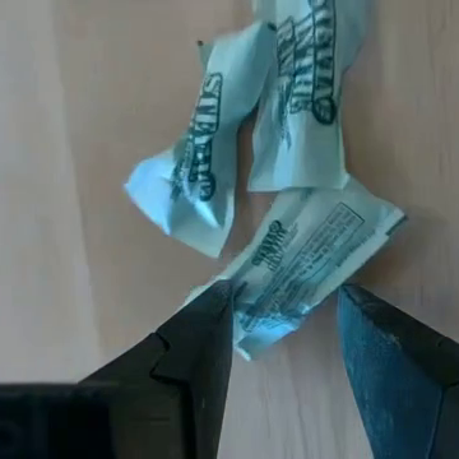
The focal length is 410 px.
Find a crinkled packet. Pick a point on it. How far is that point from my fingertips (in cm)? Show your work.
Where the fingertips would meet: pixel (292, 305), depth ≈ 11.0 cm
Crinkled packet: pixel (181, 184), depth ≈ 10.9 cm
Ahead = object depth - fingertip depth = 10.9 - 11.0 = -0.1 cm
Right of the fingertips ≈ -2.9 cm
Down from the fingertips ≈ -3.2 cm
Distance = √(ahead² + right² + down²) = √((-0.1)² + (-2.9)² + (-3.2)²) = 4.3 cm
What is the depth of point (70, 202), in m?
0.121
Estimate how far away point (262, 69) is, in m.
0.104
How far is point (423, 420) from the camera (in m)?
0.064
